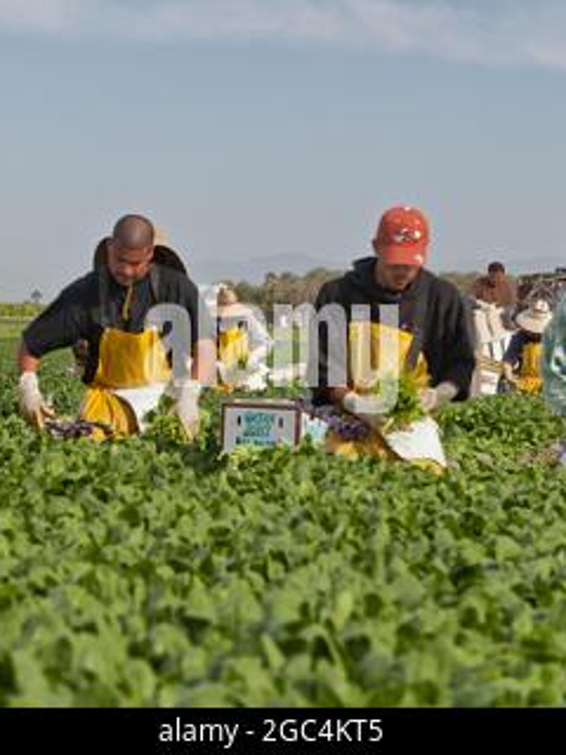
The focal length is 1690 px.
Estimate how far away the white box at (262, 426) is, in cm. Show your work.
Edge pixels: (221, 427), (303, 425)
Real span ≈ 38.8 cm
Span in the image = √((303 - 221)² + (427 - 425)²) = 82 px
Distance from the camera = focal length × real span / span in the image = 1690 × 38.8 / 82 = 799.7 cm
